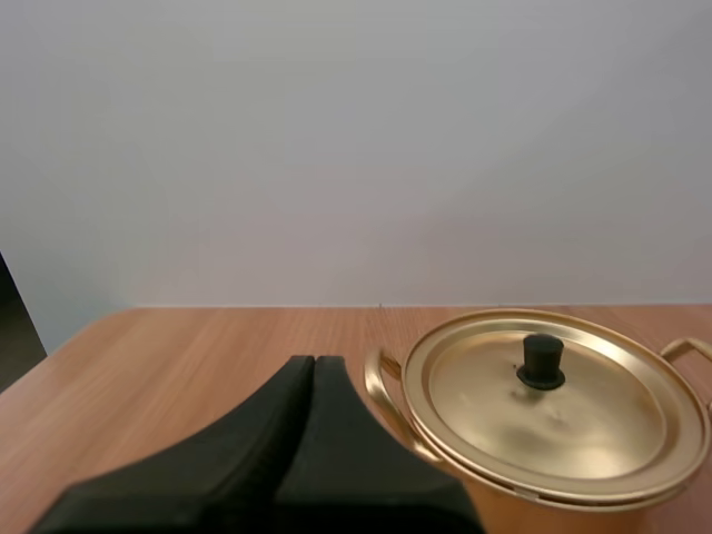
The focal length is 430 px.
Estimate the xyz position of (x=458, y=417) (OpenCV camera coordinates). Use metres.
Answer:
(0.054, 0.086, 0.244)

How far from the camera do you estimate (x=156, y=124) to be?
442mm

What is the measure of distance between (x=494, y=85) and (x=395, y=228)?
0.172 meters

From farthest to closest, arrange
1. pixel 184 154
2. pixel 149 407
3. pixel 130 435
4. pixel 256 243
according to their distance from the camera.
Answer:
pixel 256 243 > pixel 184 154 > pixel 149 407 > pixel 130 435

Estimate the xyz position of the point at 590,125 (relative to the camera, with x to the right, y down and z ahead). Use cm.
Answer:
(22.2, -13.9, 42.1)

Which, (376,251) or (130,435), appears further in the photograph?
(376,251)

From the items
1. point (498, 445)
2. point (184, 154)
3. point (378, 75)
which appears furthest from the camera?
point (184, 154)

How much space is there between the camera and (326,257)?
494 millimetres

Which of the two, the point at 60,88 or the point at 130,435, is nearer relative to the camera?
the point at 130,435

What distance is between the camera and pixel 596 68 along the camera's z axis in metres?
0.401

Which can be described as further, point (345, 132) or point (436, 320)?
point (436, 320)

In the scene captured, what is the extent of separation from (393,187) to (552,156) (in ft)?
0.536

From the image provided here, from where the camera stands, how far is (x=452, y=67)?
15.98 inches

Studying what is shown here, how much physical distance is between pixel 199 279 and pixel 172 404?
184 mm

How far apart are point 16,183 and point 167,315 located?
0.719 feet

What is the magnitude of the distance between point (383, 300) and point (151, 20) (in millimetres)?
366

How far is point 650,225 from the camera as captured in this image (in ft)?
1.500

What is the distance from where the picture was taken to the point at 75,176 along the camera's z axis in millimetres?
471

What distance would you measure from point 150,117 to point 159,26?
0.086m

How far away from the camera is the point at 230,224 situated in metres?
0.485

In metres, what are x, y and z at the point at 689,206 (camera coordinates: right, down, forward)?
(0.339, -0.062, 0.447)

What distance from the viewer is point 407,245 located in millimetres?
483

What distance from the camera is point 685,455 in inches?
8.17
